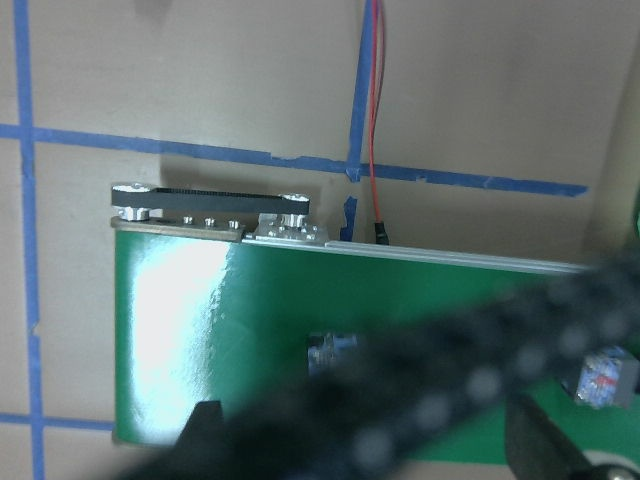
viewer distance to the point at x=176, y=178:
349 mm
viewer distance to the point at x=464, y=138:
351 mm
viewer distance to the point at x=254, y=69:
333 mm
